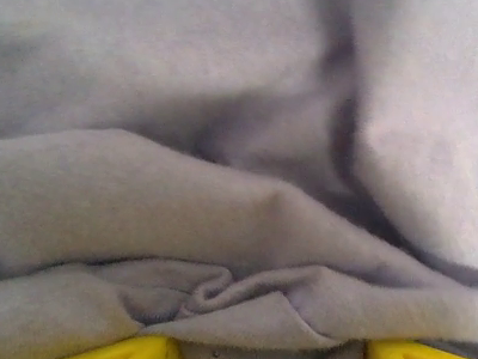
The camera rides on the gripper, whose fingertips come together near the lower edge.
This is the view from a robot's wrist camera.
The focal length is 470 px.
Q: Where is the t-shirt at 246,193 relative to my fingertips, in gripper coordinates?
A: left by 4 millimeters, up by 32 millimeters, forward by 8 millimeters
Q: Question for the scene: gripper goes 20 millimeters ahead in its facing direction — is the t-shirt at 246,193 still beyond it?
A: no
